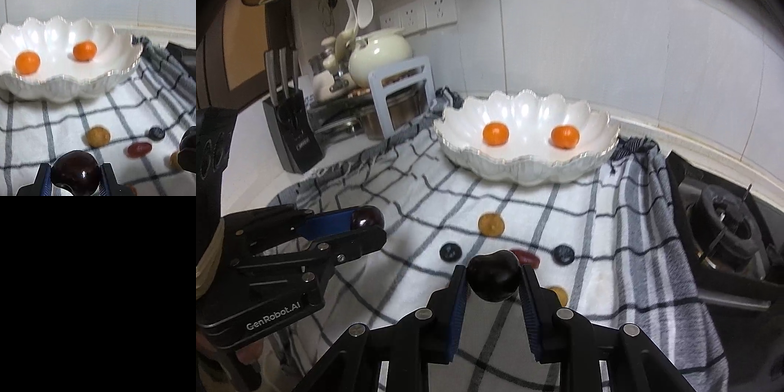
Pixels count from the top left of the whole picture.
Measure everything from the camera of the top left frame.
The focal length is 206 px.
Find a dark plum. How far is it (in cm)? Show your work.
Pixel: (75, 178)
Edges: (66, 190), (88, 152)
Size in pixels = sqrt((88 - 66)^2 + (190 - 152)^2) = 44 px
Real size ≈ 2.5 cm
Distance from the camera = focal length * real size / size in pixels = 206 * 2.5 / 44 = 11.7 cm
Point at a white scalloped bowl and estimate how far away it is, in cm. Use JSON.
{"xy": [59, 86], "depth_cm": 24.0}
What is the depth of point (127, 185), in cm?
20.8
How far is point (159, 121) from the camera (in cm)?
27.8
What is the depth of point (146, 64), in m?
0.40
